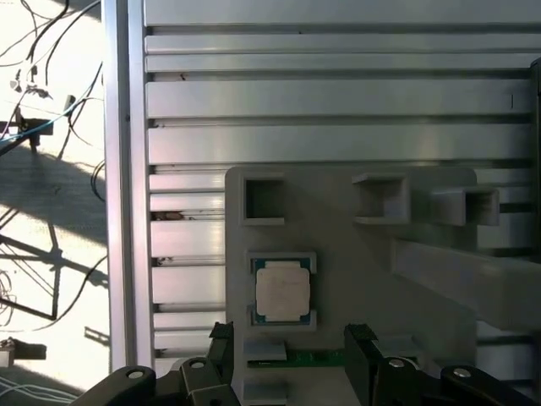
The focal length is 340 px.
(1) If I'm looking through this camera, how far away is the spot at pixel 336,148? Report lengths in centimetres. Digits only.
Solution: 28.9
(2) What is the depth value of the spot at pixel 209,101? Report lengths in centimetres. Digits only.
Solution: 28.6
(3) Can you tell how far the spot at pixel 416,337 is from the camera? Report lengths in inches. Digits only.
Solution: 11.4
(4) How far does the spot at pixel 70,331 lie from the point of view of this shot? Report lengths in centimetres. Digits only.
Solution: 110.9
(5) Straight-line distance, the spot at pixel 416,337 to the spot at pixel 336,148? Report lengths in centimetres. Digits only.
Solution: 17.8
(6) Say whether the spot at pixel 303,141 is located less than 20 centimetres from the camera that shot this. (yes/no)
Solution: no
